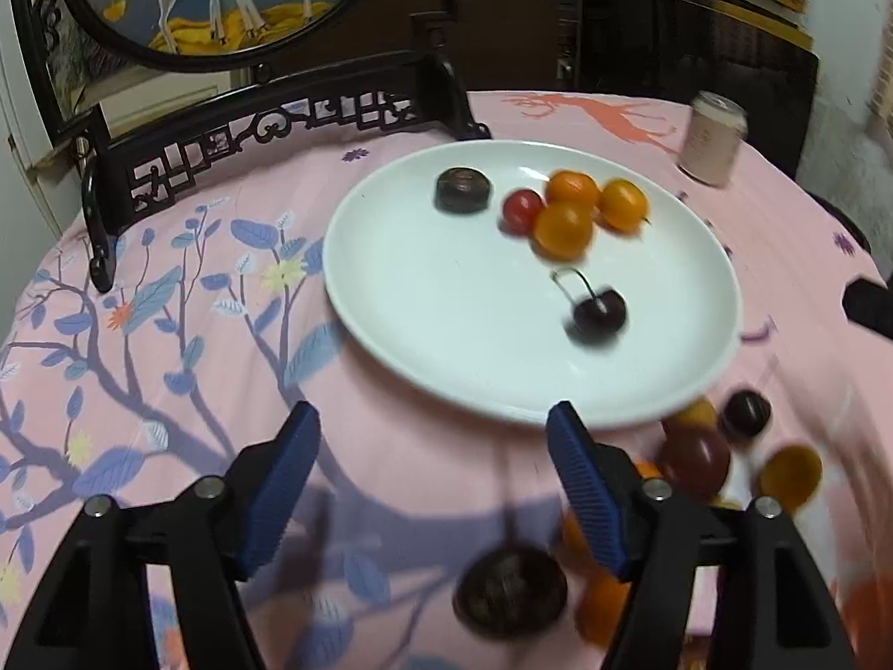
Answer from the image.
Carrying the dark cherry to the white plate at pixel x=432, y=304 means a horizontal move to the left in the frame.
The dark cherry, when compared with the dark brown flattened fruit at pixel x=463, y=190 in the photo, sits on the right.
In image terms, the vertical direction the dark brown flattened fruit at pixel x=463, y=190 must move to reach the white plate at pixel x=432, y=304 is down.
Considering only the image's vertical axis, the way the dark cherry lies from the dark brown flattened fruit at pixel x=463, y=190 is down.
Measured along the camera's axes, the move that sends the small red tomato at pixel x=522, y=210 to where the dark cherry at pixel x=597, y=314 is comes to 2.4 centimeters right, 6.6 centimeters down and 6.6 centimeters back.
